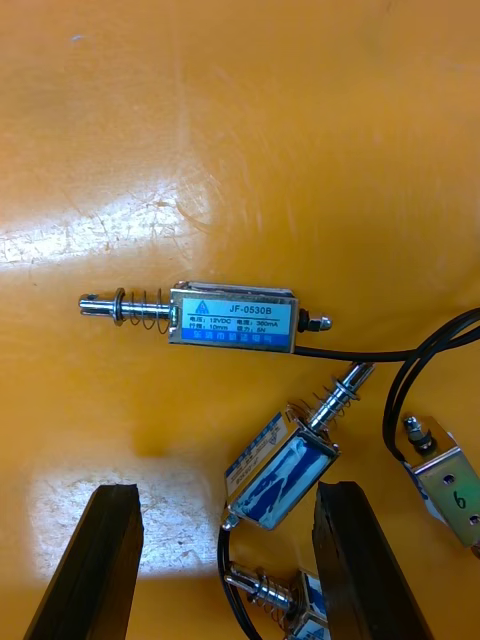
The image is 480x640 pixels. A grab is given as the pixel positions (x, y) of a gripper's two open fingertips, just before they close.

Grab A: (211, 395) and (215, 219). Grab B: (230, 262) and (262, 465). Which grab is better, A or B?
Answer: A

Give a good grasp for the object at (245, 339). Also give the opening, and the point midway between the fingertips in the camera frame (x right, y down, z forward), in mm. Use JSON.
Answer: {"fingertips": [[188, 373], [193, 239]], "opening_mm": 36, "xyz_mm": [-10, 0, 104]}

